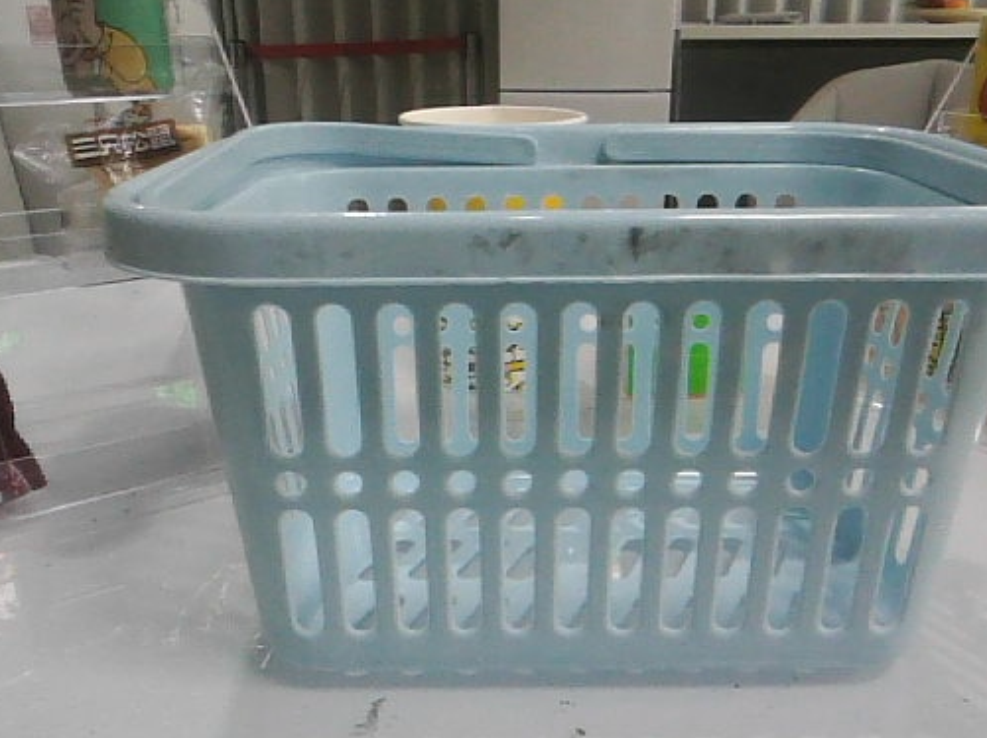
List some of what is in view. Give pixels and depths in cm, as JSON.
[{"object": "packaged bread clear wrapper", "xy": [69, 154], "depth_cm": 54.9}, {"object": "green yellow cartoon snack bag", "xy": [113, 40], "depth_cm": 58.6}, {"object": "yellow paper popcorn cup", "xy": [473, 113], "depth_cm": 68.0}, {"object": "beige armchair", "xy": [924, 93], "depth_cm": 162.9}]
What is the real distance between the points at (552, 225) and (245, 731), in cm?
21.0
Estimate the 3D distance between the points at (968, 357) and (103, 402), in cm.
53.2
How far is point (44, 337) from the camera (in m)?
0.768
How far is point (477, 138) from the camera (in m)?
0.471
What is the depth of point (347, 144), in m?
0.471
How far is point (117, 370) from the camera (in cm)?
70.0
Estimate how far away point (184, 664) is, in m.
0.383
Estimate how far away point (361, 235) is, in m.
0.268
